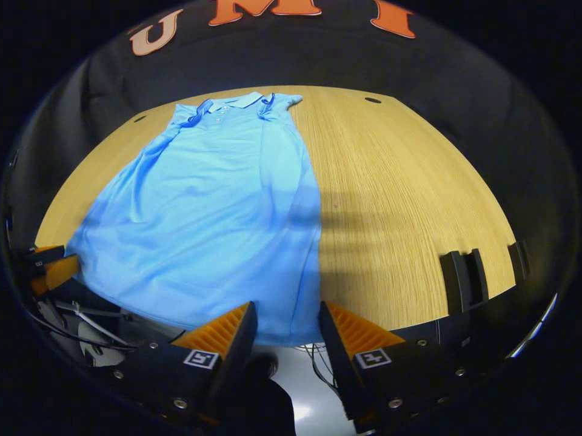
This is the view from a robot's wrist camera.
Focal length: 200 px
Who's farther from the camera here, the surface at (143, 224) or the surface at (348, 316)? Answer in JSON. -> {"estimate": "surface at (143, 224)"}
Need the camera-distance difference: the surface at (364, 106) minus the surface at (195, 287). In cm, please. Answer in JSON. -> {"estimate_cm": 25.6}
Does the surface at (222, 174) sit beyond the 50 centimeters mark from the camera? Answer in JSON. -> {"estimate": false}
